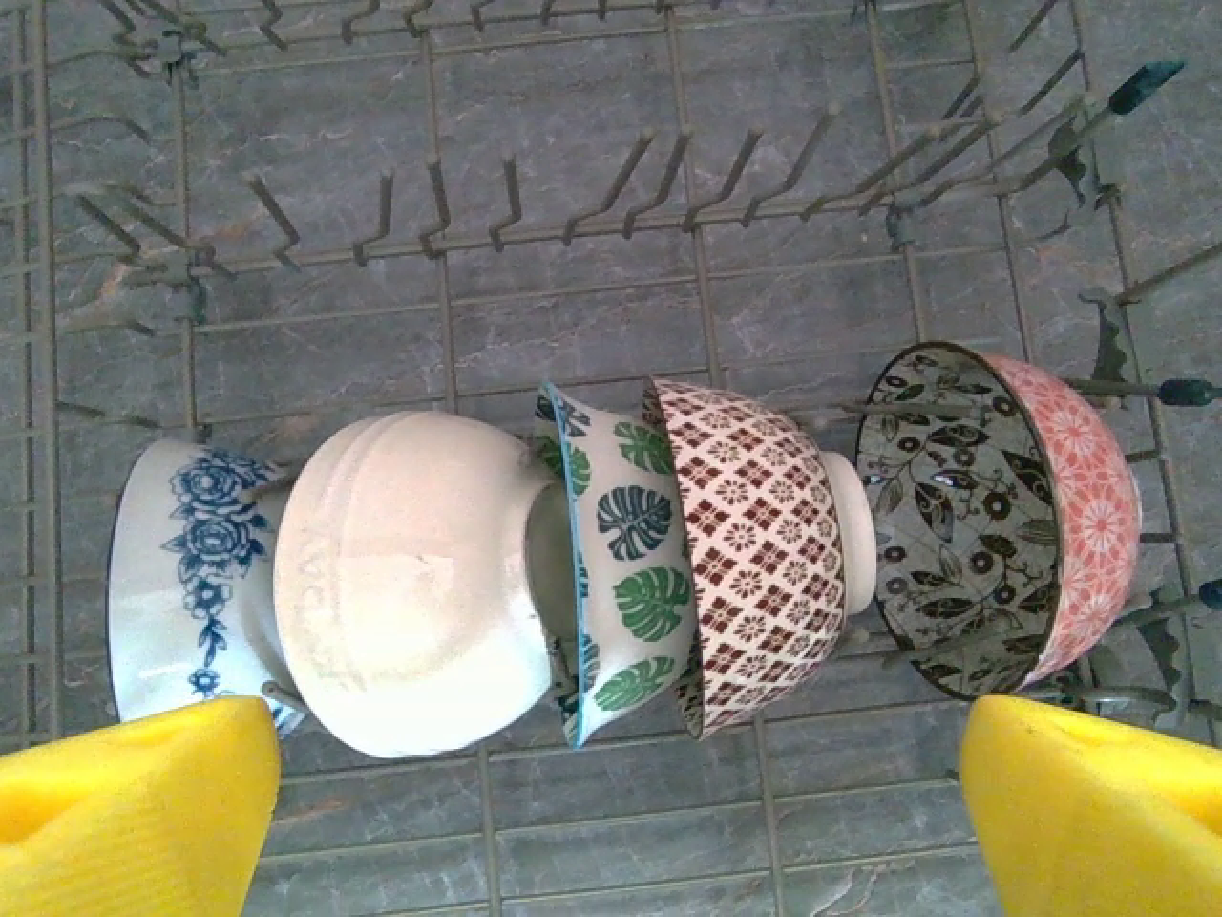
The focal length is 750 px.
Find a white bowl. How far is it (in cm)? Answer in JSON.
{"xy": [405, 606], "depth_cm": 20.4}
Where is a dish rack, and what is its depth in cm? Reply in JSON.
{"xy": [298, 218], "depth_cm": 35.4}
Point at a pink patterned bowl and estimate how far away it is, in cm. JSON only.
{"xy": [1003, 495], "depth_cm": 28.1}
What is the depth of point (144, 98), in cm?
36.2
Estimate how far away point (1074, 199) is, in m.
0.359
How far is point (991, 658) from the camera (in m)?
0.252
